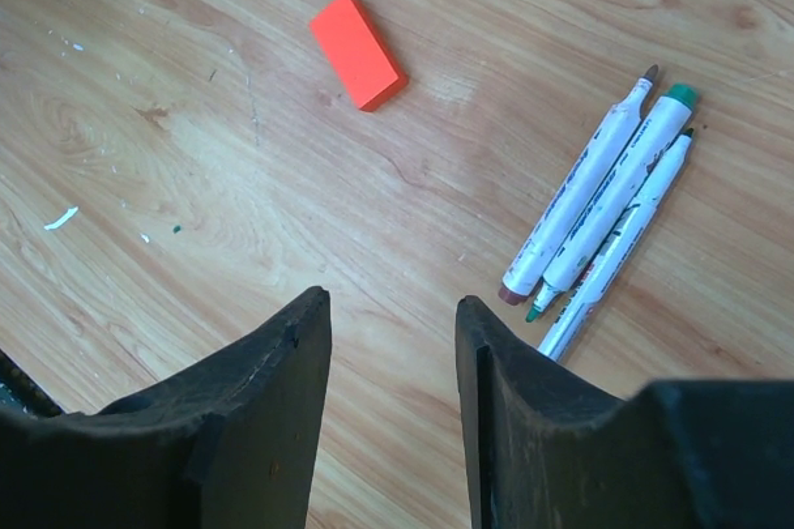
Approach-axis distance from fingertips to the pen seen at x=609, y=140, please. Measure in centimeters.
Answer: roughly 8.9 centimeters
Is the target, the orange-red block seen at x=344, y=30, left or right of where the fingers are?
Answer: left
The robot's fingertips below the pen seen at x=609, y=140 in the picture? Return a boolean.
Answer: true
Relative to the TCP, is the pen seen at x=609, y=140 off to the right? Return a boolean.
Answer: true
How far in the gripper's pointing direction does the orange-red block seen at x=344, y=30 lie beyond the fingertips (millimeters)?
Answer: roughly 155 millimeters
